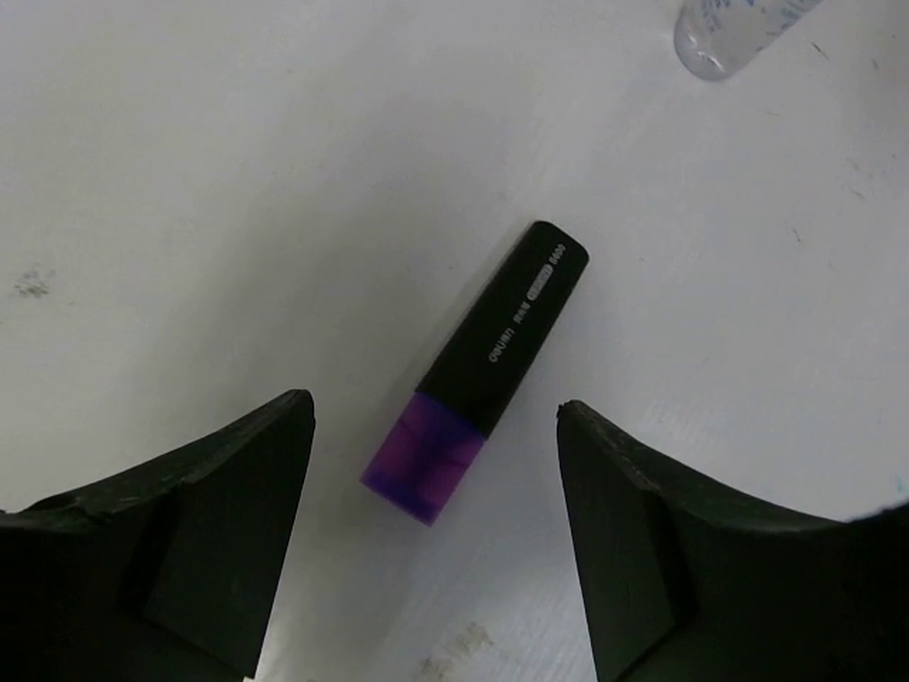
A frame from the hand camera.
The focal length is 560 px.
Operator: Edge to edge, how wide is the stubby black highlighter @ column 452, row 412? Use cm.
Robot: 2.5 cm
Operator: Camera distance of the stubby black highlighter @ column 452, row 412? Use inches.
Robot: 6.6 in
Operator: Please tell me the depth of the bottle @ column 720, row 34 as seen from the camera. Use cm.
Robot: 20.6 cm
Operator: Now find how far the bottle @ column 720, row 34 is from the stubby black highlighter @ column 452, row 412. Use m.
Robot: 0.173 m
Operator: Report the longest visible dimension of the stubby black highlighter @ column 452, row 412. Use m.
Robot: 0.103 m
